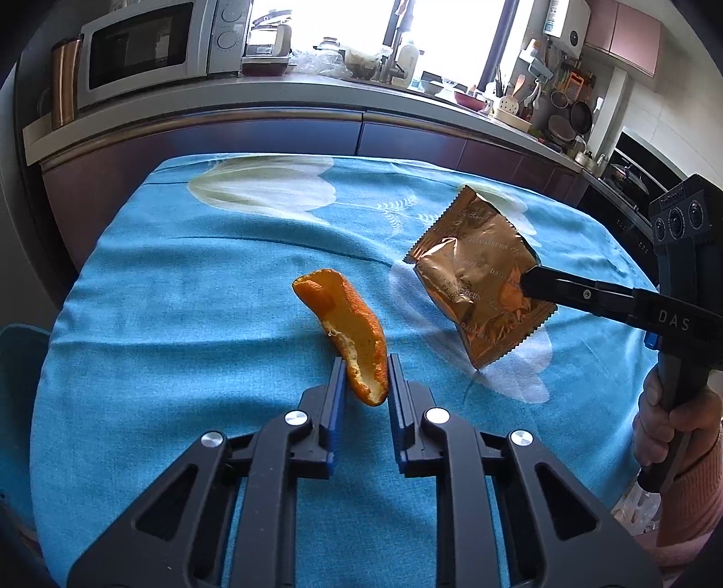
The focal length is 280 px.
Operator: point (365, 55) or point (324, 357) nearer to camera
A: point (365, 55) B: point (324, 357)
Robot: B
Operator: Point (269, 457) to point (324, 357), how far?
A: 3.5cm B: 8.0cm C: 5.3cm
Robot: B
Operator: Tell me how far into the scene point (370, 499) sits, measured from the camera.
A: 2.5cm B: 9.6cm C: 4.9cm
Robot: B
Operator: Which is nearer in depth, point (472, 232) or point (505, 80)?
A: point (472, 232) B: point (505, 80)
Robot: A
Operator: Of point (269, 457) and point (484, 258), which sits deeper in the scene?
A: point (484, 258) B: point (269, 457)
Robot: A
